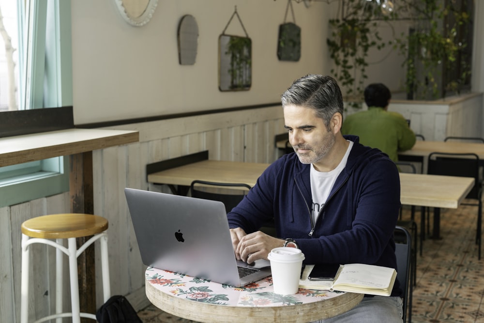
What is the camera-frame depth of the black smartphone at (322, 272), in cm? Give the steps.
Opposite edges: (310, 272), (338, 273)
Physical size across the view: about 8.3 cm
Apparent size = sqrt((338 - 310)^2 + (273 - 272)^2) = 28 px
Focal length: about 590 px
Depth = focal length * physical size / apparent size = 590 * 8.3 / 28 = 174.9 cm
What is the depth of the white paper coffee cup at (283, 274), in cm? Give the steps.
Opposite edges: (286, 246), (286, 295)
Physical size across the view: about 13.0 cm
Apparent size = 295 - 246 = 49 px
Depth = focal length * physical size / apparent size = 590 * 13.0 / 49 = 156.5 cm
